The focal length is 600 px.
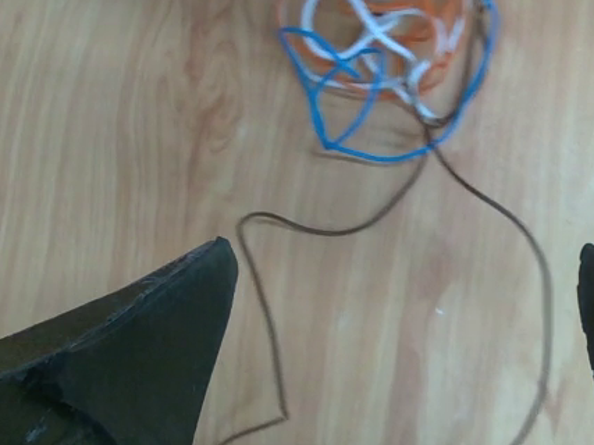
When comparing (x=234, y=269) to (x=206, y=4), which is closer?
(x=234, y=269)

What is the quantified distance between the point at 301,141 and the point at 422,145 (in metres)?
0.05

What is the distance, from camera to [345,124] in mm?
251

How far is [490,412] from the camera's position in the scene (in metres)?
0.25

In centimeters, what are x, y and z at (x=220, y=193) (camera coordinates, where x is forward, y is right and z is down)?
(25.2, -2.9, -1.2)

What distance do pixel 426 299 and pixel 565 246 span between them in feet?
0.22

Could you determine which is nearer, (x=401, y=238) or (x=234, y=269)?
(x=234, y=269)

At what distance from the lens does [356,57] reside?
243 millimetres

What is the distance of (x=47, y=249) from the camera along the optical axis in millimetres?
253

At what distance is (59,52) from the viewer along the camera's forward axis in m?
0.25

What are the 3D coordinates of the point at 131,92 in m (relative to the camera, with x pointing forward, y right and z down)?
(0.253, -0.065, -0.052)

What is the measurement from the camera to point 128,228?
0.25m

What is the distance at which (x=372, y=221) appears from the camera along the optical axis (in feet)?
0.82

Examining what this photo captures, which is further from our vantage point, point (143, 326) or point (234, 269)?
point (234, 269)

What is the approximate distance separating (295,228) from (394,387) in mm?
77

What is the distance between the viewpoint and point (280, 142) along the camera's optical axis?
25.1 centimetres

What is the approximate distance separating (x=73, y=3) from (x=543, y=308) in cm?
23.1
